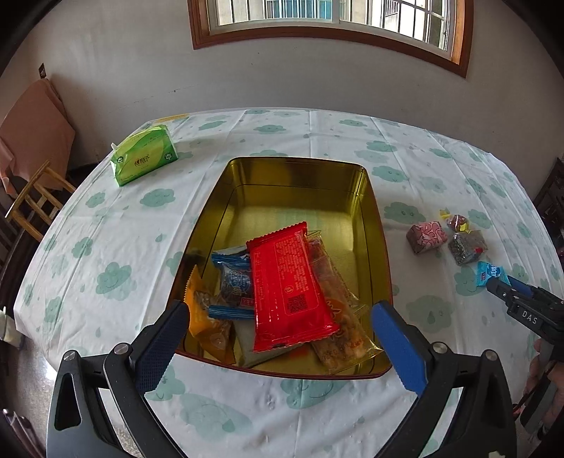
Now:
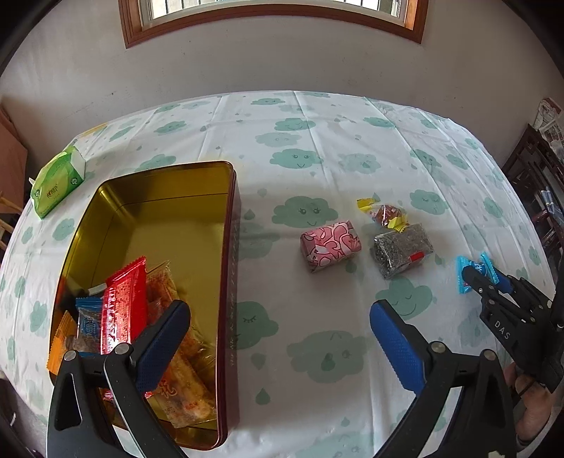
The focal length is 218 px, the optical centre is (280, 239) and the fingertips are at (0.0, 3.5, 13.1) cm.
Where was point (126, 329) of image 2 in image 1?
[301, 277]
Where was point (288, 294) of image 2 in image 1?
[403, 268]
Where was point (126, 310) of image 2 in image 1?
[300, 262]
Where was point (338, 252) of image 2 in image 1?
[435, 240]
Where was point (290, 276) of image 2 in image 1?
[403, 255]
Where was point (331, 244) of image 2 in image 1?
[432, 234]
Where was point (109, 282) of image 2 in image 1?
[255, 243]
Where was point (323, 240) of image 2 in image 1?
[427, 230]
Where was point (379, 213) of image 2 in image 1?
[453, 220]
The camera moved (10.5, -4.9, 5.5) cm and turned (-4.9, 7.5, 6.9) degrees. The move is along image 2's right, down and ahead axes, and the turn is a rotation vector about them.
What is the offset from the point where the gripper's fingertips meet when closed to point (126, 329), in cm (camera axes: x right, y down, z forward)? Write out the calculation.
Same point in image 1: (301, 277)
Lens distortion: too large to triangulate
Depth ≈ 11.5 cm
Right of the camera ≈ -10.9 cm
Down from the camera ≈ 6.3 cm
Offset = (right, down, depth) - fingertips = (-10.9, 6.3, 11.5) - (0.0, 3.5, 13.1) = (-10.9, 2.8, -1.6) cm
Would closing now pinch that exact spot? no
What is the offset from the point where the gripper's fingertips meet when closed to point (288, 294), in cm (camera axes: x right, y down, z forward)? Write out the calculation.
Same point in image 1: (403, 268)
Lens distortion: too large to triangulate
Depth ≈ 18.1 cm
Right of the camera = (x - centre x) × depth / focal length = (288 - 280) × 18.1 / 218 = 0.7 cm
Down from the camera = (y - centre y) × depth / focal length = (294 - 239) × 18.1 / 218 = 4.6 cm
Offset = (right, down, depth) - fingertips = (0.7, 4.6, 18.1) - (0.0, 3.5, 13.1) = (0.7, 1.1, 5.0) cm
Would closing now pinch that exact spot? no
